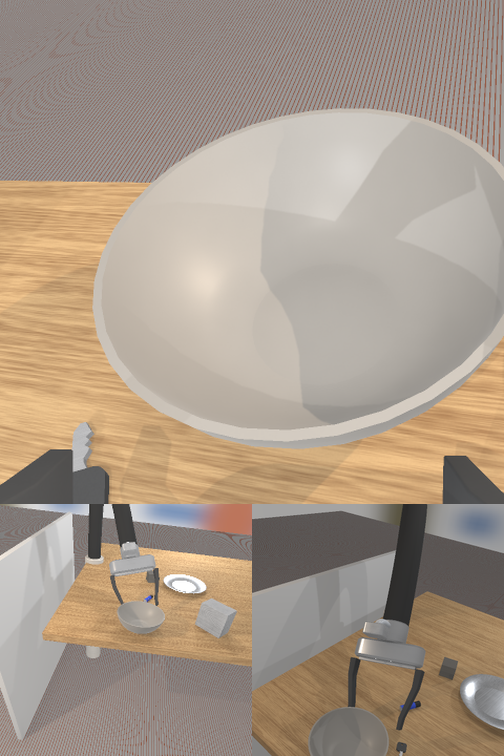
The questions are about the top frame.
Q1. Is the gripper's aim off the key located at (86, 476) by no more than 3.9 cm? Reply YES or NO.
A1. NO

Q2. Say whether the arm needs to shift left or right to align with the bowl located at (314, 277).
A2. right

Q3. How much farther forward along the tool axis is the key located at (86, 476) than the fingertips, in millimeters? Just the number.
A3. 37

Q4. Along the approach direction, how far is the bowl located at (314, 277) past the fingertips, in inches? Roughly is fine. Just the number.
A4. 3

